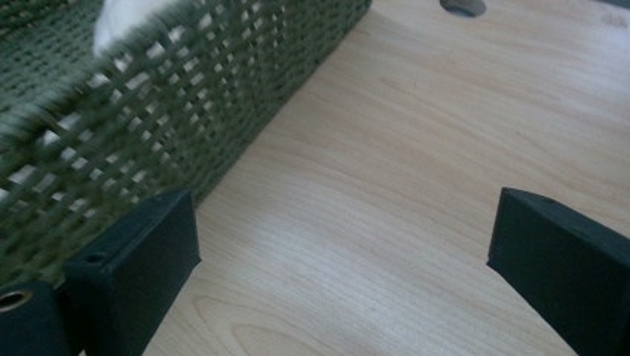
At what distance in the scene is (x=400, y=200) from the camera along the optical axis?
220 mm

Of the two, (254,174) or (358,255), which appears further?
(254,174)

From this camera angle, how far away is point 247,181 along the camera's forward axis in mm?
225

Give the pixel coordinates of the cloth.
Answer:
[122,15]

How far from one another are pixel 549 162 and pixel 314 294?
0.652ft

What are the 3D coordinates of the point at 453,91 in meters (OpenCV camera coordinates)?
(0.119, -0.074, 0.276)

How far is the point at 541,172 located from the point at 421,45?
157 mm

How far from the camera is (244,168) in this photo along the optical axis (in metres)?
0.230

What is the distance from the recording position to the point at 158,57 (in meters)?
0.130

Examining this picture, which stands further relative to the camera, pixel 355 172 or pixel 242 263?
pixel 355 172

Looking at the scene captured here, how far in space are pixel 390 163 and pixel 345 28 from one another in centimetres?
14.4

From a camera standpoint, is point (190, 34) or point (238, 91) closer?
point (190, 34)

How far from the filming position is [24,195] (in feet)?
0.363

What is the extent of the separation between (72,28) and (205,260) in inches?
10.61

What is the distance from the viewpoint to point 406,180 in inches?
8.99

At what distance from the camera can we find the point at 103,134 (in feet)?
0.409

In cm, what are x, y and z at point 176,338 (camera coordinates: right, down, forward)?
(-7.5, 8.7, 17.3)

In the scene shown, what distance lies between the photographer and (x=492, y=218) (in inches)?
8.45
